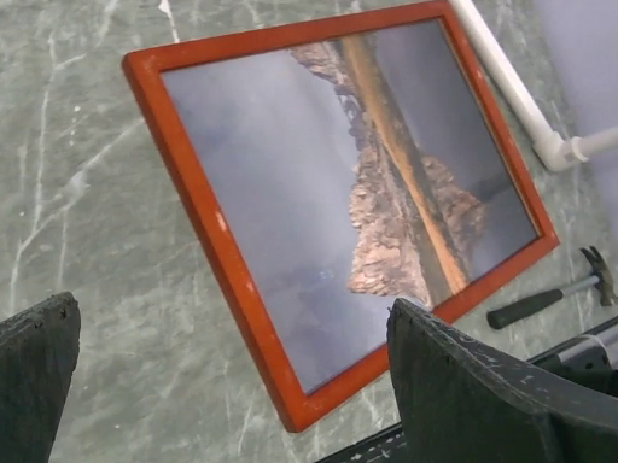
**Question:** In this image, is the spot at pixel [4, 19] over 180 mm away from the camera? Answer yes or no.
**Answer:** yes

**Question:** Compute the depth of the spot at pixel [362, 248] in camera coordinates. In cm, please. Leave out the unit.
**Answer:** 50

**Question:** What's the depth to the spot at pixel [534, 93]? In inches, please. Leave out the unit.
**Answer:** 30

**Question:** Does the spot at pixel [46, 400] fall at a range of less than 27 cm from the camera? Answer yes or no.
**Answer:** yes

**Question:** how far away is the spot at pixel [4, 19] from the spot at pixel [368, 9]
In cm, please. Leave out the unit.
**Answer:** 39

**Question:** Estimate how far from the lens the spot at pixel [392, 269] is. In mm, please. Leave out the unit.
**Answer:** 518

